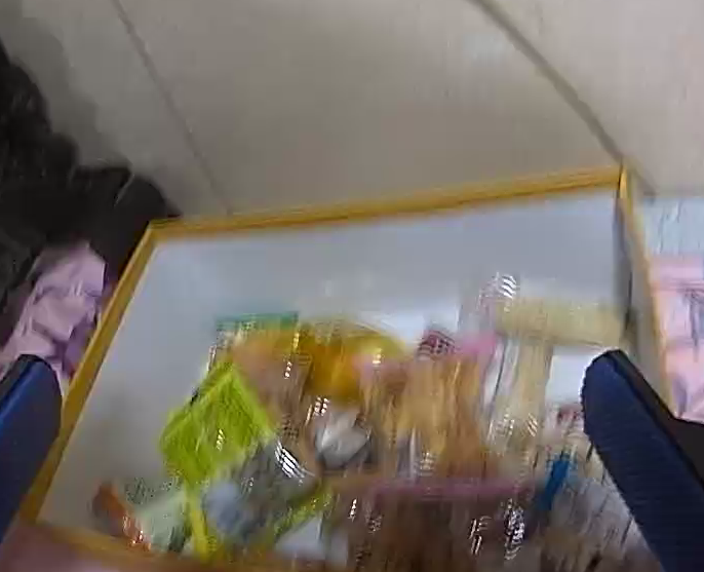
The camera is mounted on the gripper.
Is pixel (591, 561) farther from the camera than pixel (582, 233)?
No.
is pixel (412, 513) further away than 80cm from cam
No.
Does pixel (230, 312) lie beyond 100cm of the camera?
No.
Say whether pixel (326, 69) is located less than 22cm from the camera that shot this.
No.
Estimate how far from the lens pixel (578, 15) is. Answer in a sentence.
It's about 36.9cm away.
